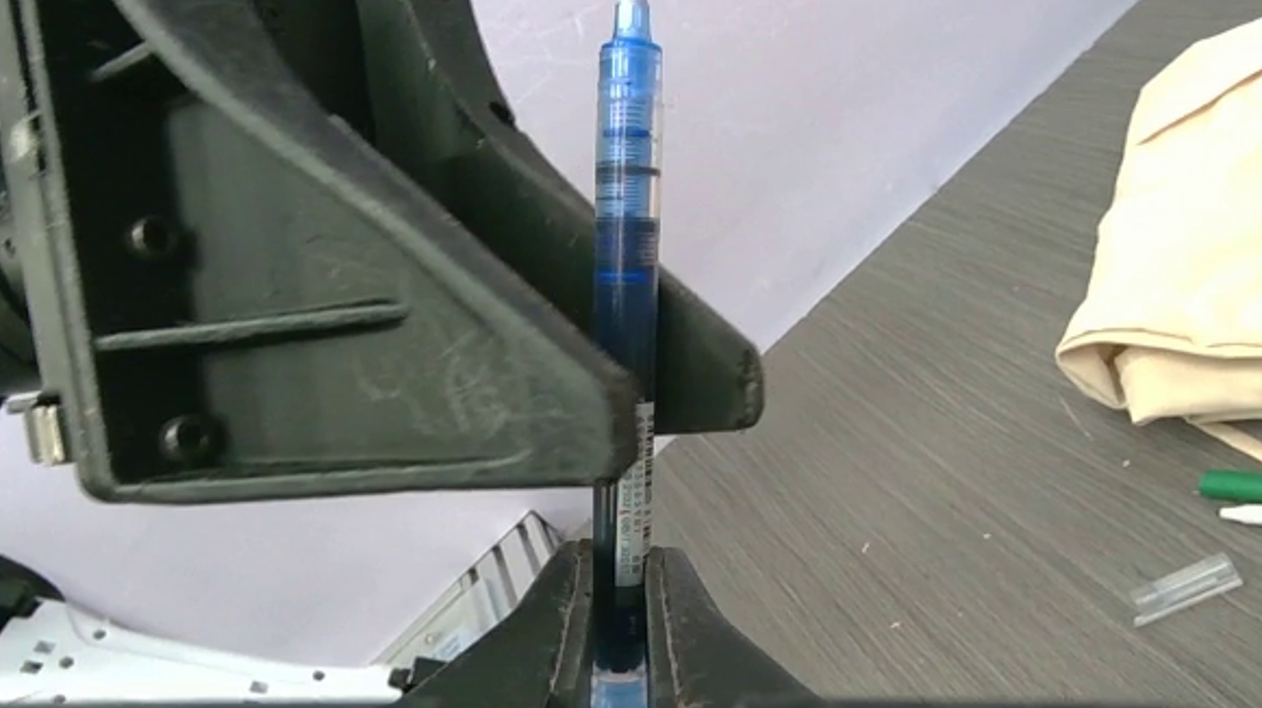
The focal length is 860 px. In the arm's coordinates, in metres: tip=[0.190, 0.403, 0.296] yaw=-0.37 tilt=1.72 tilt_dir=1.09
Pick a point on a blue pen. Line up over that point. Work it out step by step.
Blue pen: pixel (628, 77)
Spot straight below the gripper: (621, 563)
Gap right in the image ≈ 0.046 m
Gap up in the image ≈ 0.025 m
Image right, in the arm's axes = (cos(yaw), sin(yaw)) = (cos(-0.37), sin(-0.37)) = (0.932, -0.362)
Image up, in the arm's axes = (-sin(yaw), cos(yaw)) = (0.362, 0.932)
Move = gap right · image right + gap up · image up = 0.046 · (0.932, -0.362) + 0.025 · (0.362, 0.932) = (0.052, 0.007) m
Goal = tip + move = (0.190, 0.403) + (0.052, 0.007) = (0.242, 0.410) m
Distance to move = √(0.052² + 0.007²) = 0.052 m
Lined up before moving (within 0.02 m)? 0.052 ≥ 0.02, so no
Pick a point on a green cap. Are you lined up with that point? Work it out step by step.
Green cap: pixel (1226, 485)
Spot straight below the gripper: (621, 563)
Gap right in the image ≈ 0.123 m
Gap up in the image ≈ 0.171 m
Image right, in the arm's axes = (cos(yaw), sin(yaw)) = (cos(-0.37), sin(-0.37)) = (0.932, -0.362)
Image up, in the arm's axes = (-sin(yaw), cos(yaw)) = (0.362, 0.932)
Move = gap right · image right + gap up · image up = 0.123 · (0.932, -0.362) + 0.171 · (0.362, 0.932) = (0.177, 0.115) m
Goal = tip + move = (0.190, 0.403) + (0.177, 0.115) = (0.367, 0.518) m
Distance to move = √(0.177² + 0.115²) = 0.211 m
Lined up (within 0.02 m)? 0.211 ≥ 0.02, so no
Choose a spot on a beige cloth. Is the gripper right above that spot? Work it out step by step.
Beige cloth: pixel (1206, 322)
Spot straight below the gripper: (621, 563)
Gap right in the image ≈ 0.150 m
Gap up in the image ≈ 0.219 m
Image right, in the arm's axes = (cos(yaw), sin(yaw)) = (cos(-0.37), sin(-0.37)) = (0.932, -0.362)
Image up, in the arm's axes = (-sin(yaw), cos(yaw)) = (0.362, 0.932)
Move = gap right · image right + gap up · image up = 0.150 · (0.932, -0.362) + 0.219 · (0.362, 0.932) = (0.219, 0.150) m
Goal = tip + move = (0.190, 0.403) + (0.219, 0.150) = (0.409, 0.553) m
Distance to move = √(0.219² + 0.150²) = 0.265 m
Lined up (within 0.02 m)? 0.265 ≥ 0.02, so no
